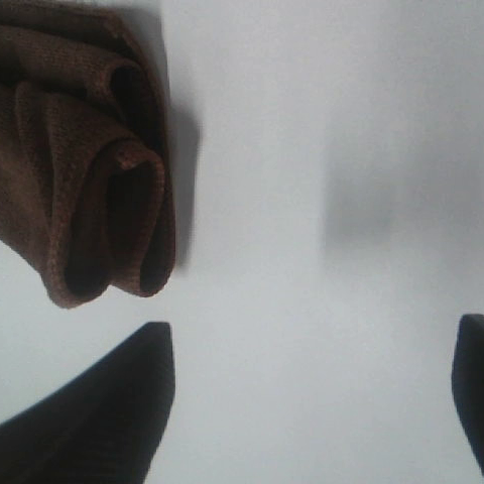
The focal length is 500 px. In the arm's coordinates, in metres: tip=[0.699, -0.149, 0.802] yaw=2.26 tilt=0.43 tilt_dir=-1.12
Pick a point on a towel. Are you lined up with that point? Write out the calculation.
Towel: pixel (80, 197)
Where the gripper would land: (373, 278)
Gap right in the picture ≈ -0.081 m
Gap up in the picture ≈ 0.029 m
Picture right, in the arm's axes = (cos(yaw), sin(yaw)) = (cos(2.26), sin(2.26)) = (-0.636, 0.772)
Picture up, in the arm's axes = (-sin(yaw), cos(yaw)) = (-0.772, -0.636)
Move = gap right × picture right + gap up × picture up = -0.081 × (-0.636, 0.772) + 0.029 × (-0.772, -0.636) = (0.029, -0.081) m
Goal = tip + move = (0.699, -0.149) + (0.029, -0.081) = (0.728, -0.230) m
Length of the move = √(0.029² + (-0.081)²) = 0.086 m
Lined up (within 0.02 m)? 0.086 ≥ 0.02, so no
